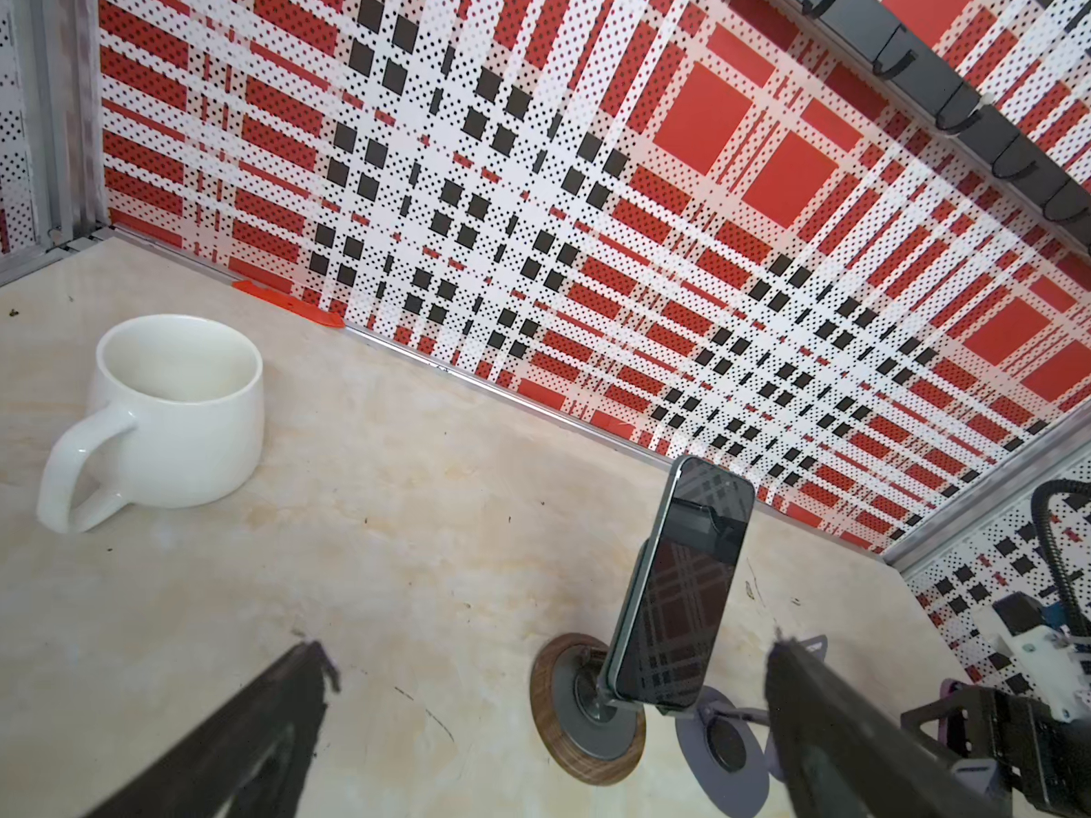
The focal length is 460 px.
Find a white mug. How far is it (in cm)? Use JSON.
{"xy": [175, 405], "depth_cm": 25.5}
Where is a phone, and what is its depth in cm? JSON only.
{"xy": [657, 660], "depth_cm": 28.7}
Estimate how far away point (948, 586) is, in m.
0.733
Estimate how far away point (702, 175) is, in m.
0.484
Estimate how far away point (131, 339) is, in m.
0.279
